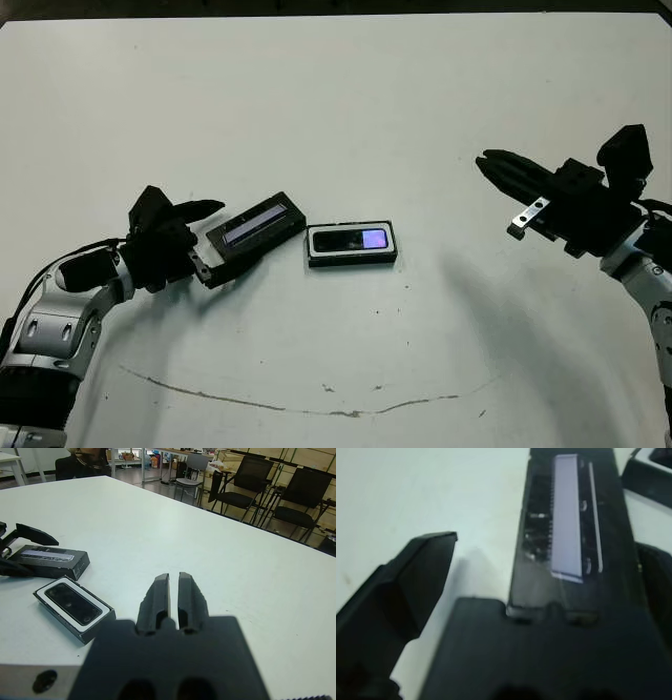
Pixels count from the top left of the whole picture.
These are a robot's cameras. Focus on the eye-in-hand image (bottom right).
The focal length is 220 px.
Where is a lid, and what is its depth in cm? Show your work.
Location: (572, 523)
Endpoints: (518, 531), (633, 536)
Apparent span = sqrt((633 - 518)**2 + (536 - 531)**2) = 115 px
Real span ~ 5.3 cm
Depth = focal length * real span / apparent span = 220 * 5.3 / 115 = 10.1 cm
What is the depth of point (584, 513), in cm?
11.1
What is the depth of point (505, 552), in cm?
12.9
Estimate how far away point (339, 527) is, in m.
0.138
